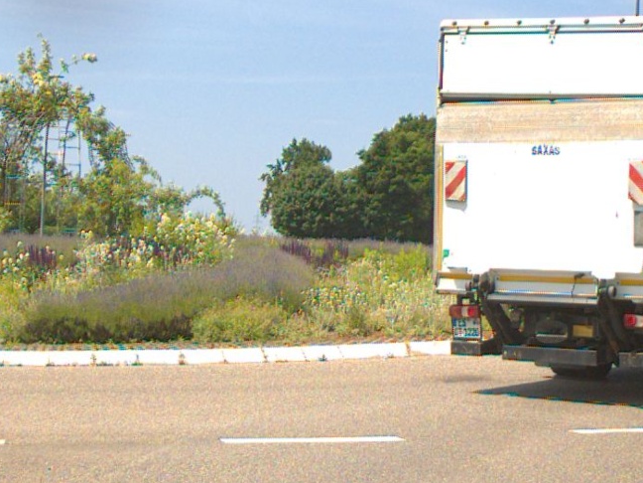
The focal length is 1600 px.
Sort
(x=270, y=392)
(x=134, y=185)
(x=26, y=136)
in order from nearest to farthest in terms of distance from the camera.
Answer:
1. (x=270, y=392)
2. (x=134, y=185)
3. (x=26, y=136)

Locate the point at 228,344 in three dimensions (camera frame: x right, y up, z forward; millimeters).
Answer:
(-1135, -1205, 19691)

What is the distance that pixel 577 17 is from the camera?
15268mm

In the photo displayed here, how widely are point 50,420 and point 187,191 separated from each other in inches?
592

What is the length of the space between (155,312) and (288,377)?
2894 mm

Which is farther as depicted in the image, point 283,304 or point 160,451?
point 283,304

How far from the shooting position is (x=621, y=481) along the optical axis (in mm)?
10785

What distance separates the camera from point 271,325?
67.7 feet

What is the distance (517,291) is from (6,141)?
1612 cm

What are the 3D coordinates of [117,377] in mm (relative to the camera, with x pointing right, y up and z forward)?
(-2202, -1401, 17367)

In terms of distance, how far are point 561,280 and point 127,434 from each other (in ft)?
15.6

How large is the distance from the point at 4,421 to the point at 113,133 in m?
15.5

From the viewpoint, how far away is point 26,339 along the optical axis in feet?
64.2

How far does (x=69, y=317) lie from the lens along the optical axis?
19.6 meters

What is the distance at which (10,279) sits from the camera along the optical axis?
74.4 ft

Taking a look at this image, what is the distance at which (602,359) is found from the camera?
51.4 feet

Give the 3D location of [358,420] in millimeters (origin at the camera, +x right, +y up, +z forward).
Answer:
(324, -1494, 13975)

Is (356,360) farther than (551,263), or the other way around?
(356,360)

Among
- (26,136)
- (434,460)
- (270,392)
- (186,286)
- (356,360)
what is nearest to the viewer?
(434,460)

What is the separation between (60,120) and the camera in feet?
94.6

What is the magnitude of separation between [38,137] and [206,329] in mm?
11422

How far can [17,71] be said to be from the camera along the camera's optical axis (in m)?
28.8

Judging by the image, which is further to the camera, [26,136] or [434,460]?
[26,136]
